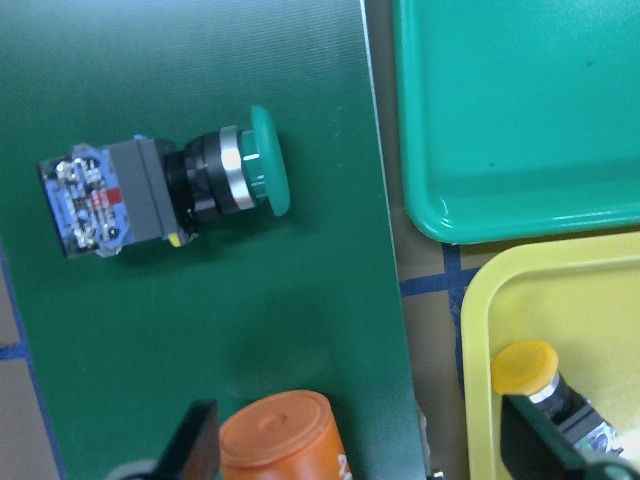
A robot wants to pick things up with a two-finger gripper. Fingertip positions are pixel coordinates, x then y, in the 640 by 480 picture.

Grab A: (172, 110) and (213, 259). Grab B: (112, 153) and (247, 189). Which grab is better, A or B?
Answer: A

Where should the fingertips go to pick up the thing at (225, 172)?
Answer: [[158, 109], [201, 265]]

